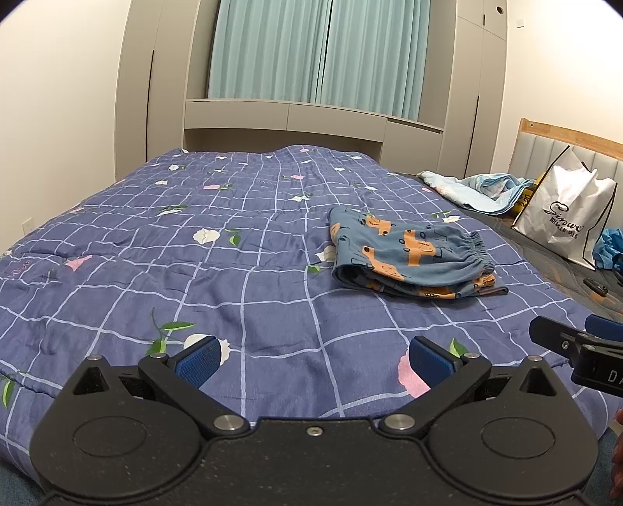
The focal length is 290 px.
**i need the depth for the quilt seen at (155, 265)
Answer in inches.**
From where the picture was taken, the quilt seen at (155, 265) is about 13 inches away.

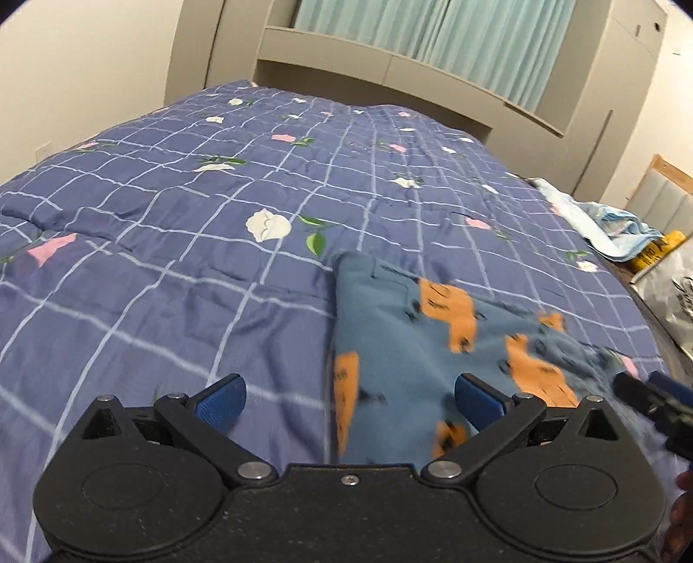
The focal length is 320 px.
**i need the depth for the purple checked quilt seen at (173, 216)
Answer in inches.**
From where the picture was taken, the purple checked quilt seen at (173, 216) is about 10 inches away.

